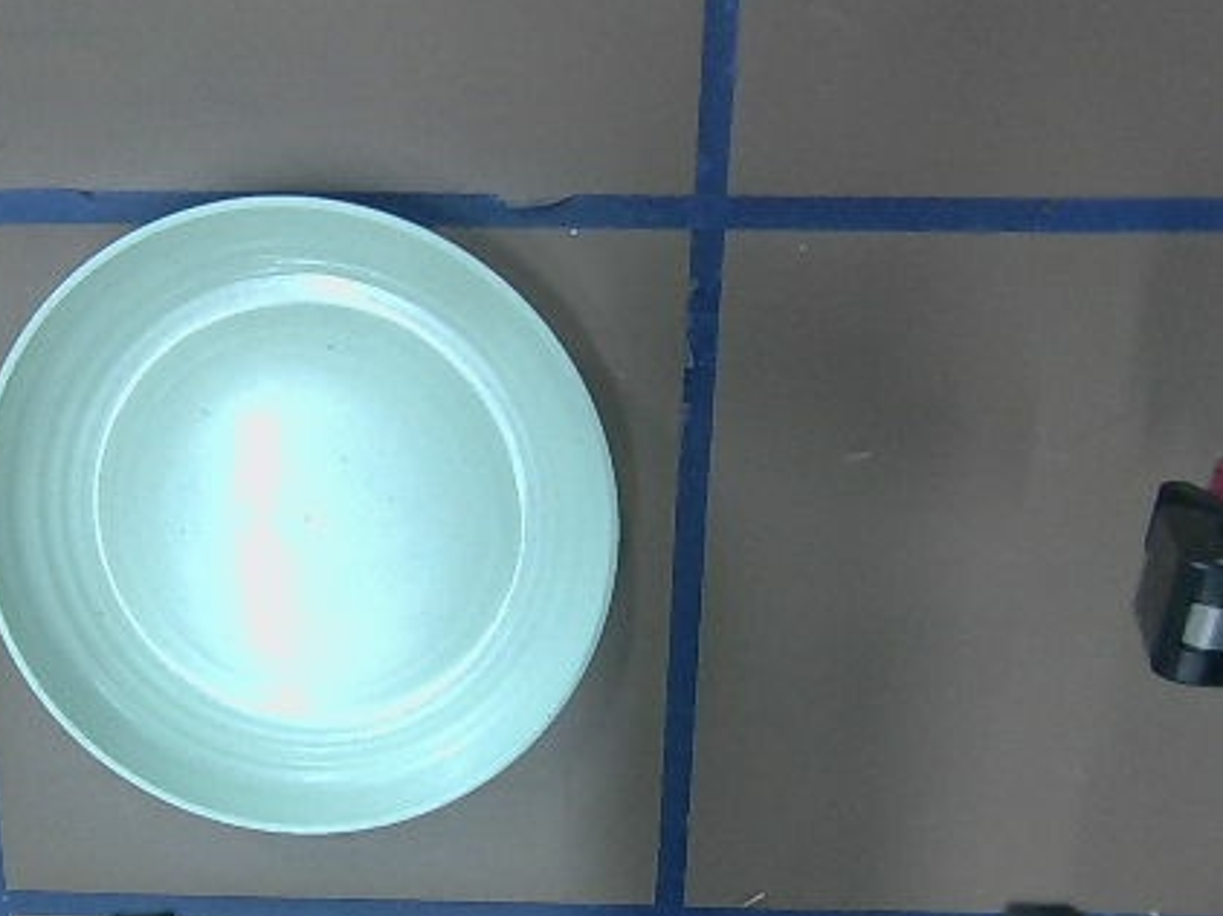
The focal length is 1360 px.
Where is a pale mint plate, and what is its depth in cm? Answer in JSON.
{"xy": [297, 497], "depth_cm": 42.8}
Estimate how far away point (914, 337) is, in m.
0.413
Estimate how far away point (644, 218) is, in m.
0.406
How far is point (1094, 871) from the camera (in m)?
0.460
